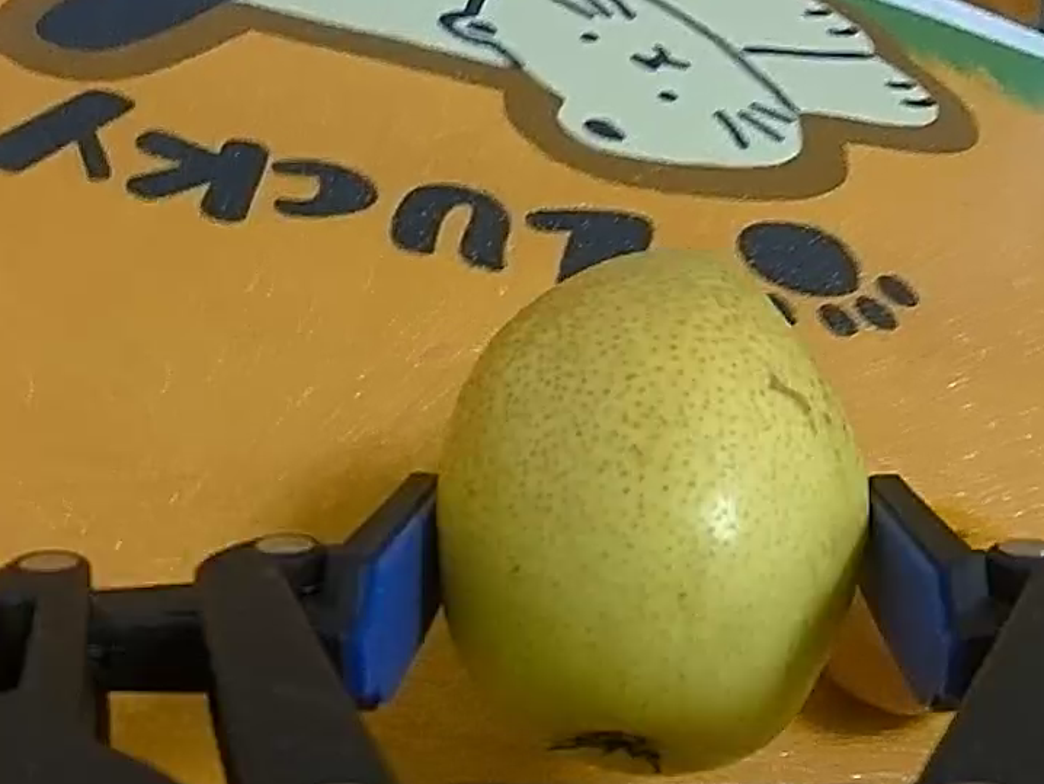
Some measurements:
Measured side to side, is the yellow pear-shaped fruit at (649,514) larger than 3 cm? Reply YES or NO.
YES
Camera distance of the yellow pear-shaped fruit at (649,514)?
roughly 11.5 cm
